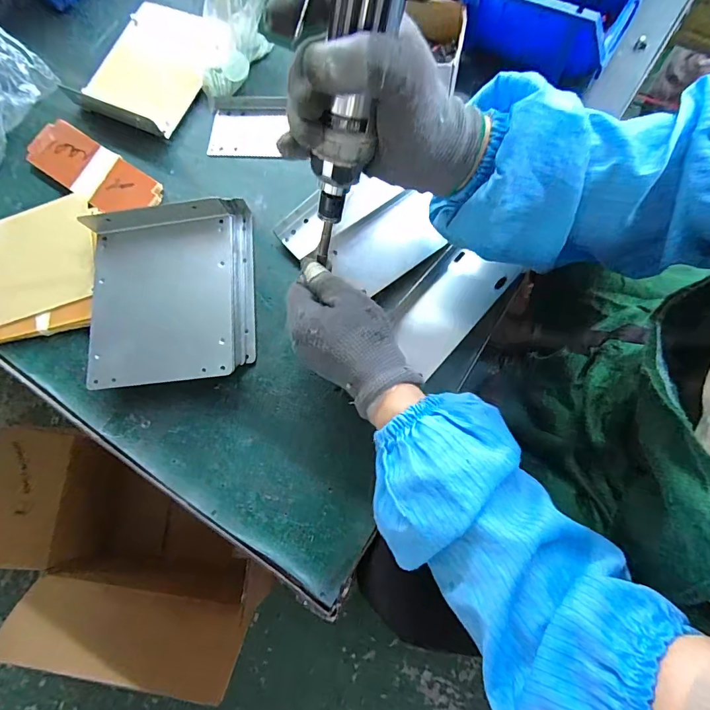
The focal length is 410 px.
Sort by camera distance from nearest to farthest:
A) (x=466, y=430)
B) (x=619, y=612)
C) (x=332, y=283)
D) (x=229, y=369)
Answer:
(x=619, y=612), (x=466, y=430), (x=332, y=283), (x=229, y=369)

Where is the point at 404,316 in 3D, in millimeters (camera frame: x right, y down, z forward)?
(46, -35, 383)

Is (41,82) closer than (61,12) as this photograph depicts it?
Yes

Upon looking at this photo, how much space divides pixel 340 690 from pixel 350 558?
86.2cm

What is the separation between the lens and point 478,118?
0.825 ft

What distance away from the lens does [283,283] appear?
41.1 cm

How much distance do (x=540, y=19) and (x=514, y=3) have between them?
0.091 ft

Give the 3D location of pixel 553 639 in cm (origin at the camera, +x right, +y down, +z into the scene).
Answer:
(10.3, 14.7, 21.3)

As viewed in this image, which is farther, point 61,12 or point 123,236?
point 61,12

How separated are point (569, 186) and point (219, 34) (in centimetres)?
43.0

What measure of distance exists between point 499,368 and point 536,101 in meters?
0.500

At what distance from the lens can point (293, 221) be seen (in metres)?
0.416

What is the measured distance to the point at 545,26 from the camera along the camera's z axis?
380mm

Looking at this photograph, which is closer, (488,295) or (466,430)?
(466,430)

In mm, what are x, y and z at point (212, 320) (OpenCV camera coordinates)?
(-132, -32, 381)

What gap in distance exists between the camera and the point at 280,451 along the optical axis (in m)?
0.376

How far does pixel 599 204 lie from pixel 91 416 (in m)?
0.461

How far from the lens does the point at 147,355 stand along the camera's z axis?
380 mm

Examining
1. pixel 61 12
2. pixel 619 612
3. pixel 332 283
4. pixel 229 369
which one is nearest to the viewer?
pixel 619 612

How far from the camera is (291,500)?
1.197ft

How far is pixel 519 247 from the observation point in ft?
0.981

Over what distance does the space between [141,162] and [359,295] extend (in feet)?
1.089

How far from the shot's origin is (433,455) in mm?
254
